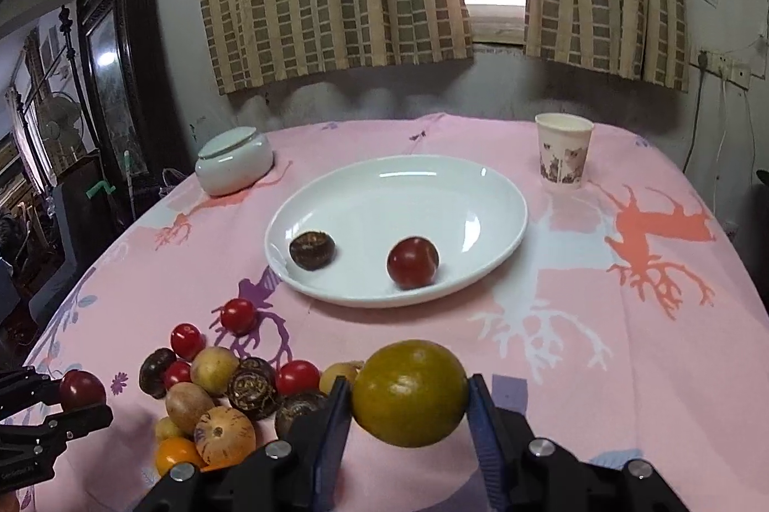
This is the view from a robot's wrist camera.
Suppose the lens is sharp at the distance of the white lidded ceramic jar. Is the yellow-green citrus fruit at 410,393 blurry from being behind the focus or in front of the focus?
in front of the focus
If the photo is flipped horizontally, on which side of the white lidded ceramic jar would the yellow-green citrus fruit at 410,393 appear: left or right?
left
Sweeping the white lidded ceramic jar away from the paper cup means moving it which way in the image, right or left?
left
Starting at the paper cup and applying the offset to the dark brown fruit at 312,250 twice, on which side of the dark brown fruit at 312,250 do you land, right or left?
left
If a background remover erased everything farther away than the nearer of the yellow-green citrus fruit at 410,393 and the paper cup, would the yellow-green citrus fruit at 410,393 survive?
yes
Under the rule 'ignore the red plum unless it is the farther of it and the white lidded ceramic jar from the lens', is the red plum ignored?
yes
